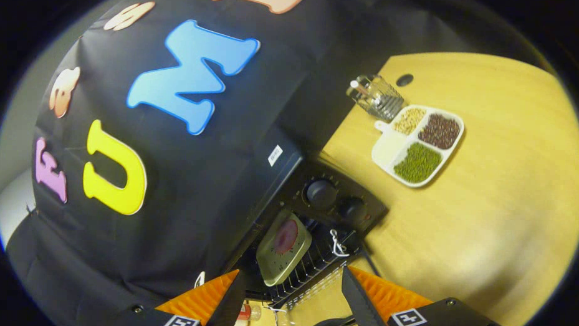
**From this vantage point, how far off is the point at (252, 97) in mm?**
around 498mm

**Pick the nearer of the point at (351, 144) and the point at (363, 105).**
the point at (363, 105)

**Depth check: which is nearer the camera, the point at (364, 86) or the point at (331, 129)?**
the point at (364, 86)

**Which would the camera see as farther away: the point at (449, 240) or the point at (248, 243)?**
the point at (248, 243)

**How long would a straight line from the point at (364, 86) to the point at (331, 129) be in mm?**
around 215mm

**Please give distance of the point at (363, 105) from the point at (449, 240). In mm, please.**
around 334mm

